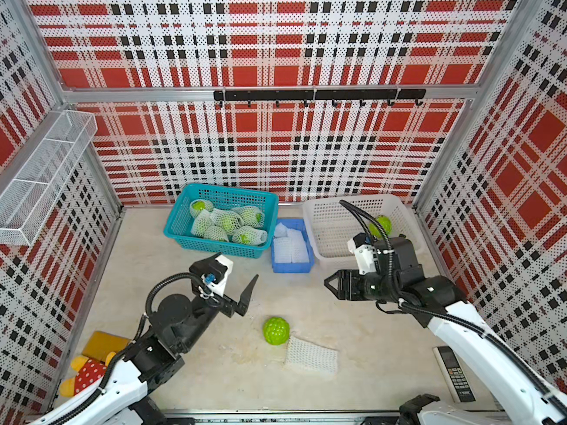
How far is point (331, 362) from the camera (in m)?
0.83
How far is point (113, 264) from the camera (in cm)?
107.6
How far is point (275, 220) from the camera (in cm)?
105.3
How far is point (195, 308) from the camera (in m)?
0.59
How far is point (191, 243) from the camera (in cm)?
105.2
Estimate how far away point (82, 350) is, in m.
0.87
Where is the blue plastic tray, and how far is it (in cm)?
(298, 224), 112.4 cm
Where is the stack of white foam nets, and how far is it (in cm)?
(289, 246), 105.8 cm
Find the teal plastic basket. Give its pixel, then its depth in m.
(178, 222), 1.102 m
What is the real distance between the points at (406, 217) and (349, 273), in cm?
52.1
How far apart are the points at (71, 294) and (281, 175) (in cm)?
81.0
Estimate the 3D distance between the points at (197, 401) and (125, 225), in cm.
69.0
